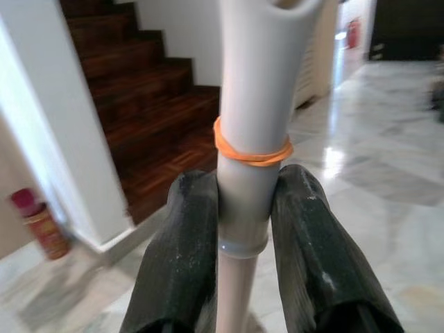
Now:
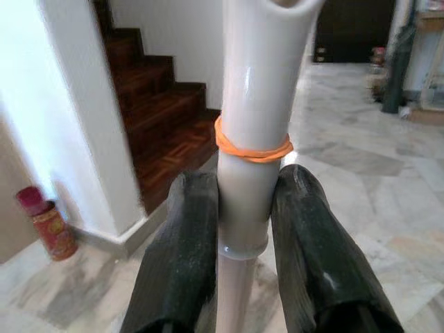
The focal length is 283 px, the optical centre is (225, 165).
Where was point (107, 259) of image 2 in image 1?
[92, 265]
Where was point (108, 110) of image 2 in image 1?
[87, 120]
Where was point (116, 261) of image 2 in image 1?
[100, 269]
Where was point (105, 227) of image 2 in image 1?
[89, 234]
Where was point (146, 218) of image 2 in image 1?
[133, 229]
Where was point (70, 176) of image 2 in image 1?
[57, 182]
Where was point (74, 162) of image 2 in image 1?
[56, 170]
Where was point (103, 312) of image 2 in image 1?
[71, 322]
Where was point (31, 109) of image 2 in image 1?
[19, 117]
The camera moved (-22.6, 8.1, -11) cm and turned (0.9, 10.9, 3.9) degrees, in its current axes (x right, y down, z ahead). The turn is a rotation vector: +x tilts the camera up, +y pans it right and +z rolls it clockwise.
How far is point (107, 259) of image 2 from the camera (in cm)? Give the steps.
Same point in image 1: (92, 265)
Lens distortion: small
Without the rotation = (92, 265) rotated by (-0.9, -10.9, -3.9) degrees = (26, 294)
Shift in x = 26 - 107 = -81 px
Pixels from centre = 26 - 225 = -199 px
Depth = (focal length * move right - pixels from centre * move ahead) / shift = (283 * (-22.6) - (-199) * (-11)) / (-81) = (-6395.8 - 2189) / (-81) = -8584.8 / (-81) = 106.0 cm
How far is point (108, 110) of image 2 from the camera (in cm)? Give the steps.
Same point in image 1: (87, 120)
Lens distortion: small
Without the rotation = (87, 120) rotated by (-0.9, -10.9, -3.9) degrees = (10, 132)
Shift in x = 10 - 108 = -98 px
Pixels from centre = 10 - 225 = -215 px
Depth = (focal length * move right - pixels from centre * move ahead) / shift = (283 * (-22.6) - (-215) * (-11)) / (-98) = (-6395.8 - 2365) / (-98) = -8760.8 / (-98) = 89.4 cm
